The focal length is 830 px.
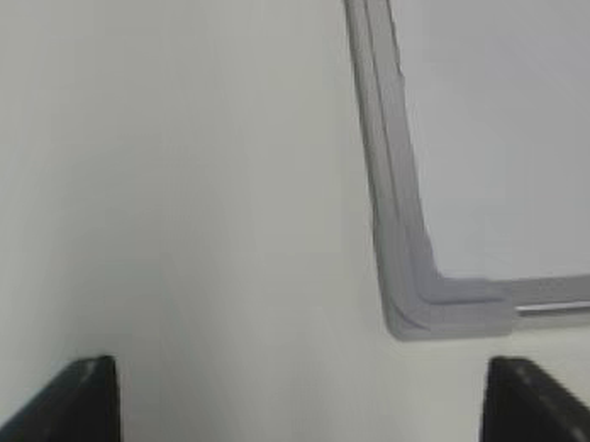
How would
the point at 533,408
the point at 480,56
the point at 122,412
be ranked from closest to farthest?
the point at 533,408
the point at 122,412
the point at 480,56

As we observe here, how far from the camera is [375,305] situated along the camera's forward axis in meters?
0.343

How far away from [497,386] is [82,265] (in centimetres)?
27.3

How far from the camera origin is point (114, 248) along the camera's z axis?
1.174 feet

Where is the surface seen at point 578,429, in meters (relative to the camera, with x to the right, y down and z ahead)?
(0.032, 0.023, 0.095)

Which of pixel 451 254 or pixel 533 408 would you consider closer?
pixel 533 408

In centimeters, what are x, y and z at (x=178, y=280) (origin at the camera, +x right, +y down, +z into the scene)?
(-4.9, 2.5, 35.0)

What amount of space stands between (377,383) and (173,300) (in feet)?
0.294

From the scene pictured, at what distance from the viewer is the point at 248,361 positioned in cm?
33.5

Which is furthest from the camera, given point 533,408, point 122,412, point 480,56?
point 480,56

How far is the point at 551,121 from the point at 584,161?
23 mm

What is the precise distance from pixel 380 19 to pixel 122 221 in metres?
0.154

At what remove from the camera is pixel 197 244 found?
1.171ft

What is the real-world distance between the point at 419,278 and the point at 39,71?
20.5 centimetres

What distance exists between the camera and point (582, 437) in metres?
0.094

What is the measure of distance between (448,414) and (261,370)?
7.4 cm

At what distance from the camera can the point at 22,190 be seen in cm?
37.1

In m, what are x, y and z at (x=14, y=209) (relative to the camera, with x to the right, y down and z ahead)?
(-0.125, -0.005, 0.367)

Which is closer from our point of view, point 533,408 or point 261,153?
point 533,408

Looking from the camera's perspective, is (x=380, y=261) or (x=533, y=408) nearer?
(x=533, y=408)

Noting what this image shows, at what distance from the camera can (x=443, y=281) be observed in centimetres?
34.1

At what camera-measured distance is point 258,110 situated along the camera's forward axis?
1.258 ft

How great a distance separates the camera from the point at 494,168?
36.4cm
